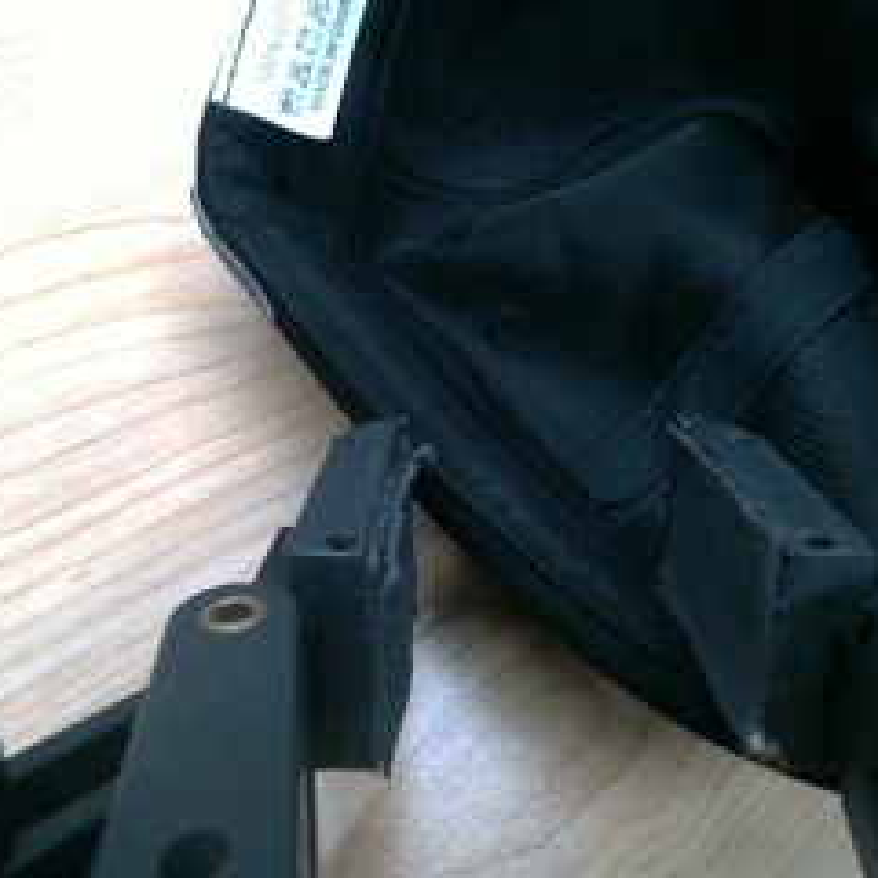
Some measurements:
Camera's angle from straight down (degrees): 34
